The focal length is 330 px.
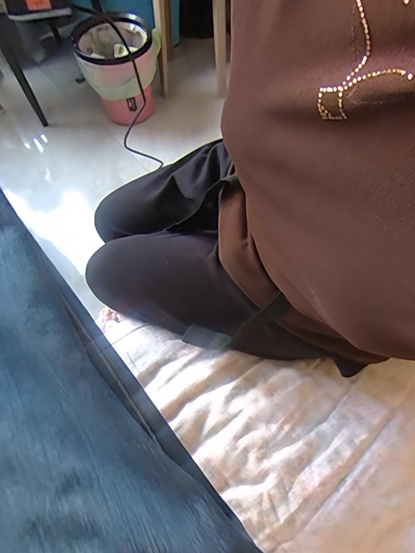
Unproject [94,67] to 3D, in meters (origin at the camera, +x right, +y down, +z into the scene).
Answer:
(-0.367, -0.681, 1.077)

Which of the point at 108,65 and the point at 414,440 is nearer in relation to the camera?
the point at 414,440

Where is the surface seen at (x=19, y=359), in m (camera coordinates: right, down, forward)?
(-0.137, 0.060, 0.239)

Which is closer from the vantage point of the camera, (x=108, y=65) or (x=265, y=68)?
(x=265, y=68)

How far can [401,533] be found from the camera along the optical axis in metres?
0.41

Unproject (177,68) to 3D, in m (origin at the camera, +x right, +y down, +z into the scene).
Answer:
(-0.117, -0.826, 1.312)

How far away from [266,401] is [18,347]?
0.32 metres

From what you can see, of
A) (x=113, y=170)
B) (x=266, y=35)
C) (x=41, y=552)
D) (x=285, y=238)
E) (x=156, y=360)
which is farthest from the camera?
(x=113, y=170)

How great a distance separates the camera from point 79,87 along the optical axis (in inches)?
55.02

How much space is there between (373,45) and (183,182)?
1.259 feet

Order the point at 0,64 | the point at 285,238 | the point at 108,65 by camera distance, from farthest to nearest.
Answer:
the point at 0,64 → the point at 108,65 → the point at 285,238

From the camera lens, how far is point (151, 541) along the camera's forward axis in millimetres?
184

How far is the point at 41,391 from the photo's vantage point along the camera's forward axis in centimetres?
23.1

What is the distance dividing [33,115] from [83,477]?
1745 millimetres

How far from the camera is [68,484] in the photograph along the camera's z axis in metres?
0.20

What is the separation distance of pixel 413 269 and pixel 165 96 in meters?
1.33

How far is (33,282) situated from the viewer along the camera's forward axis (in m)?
0.23

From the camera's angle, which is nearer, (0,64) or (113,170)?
(113,170)

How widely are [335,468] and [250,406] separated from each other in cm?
12.5

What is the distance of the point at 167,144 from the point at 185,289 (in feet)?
3.28

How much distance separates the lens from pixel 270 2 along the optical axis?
211mm

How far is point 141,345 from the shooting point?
498mm

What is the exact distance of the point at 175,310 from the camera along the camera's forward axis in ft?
1.50
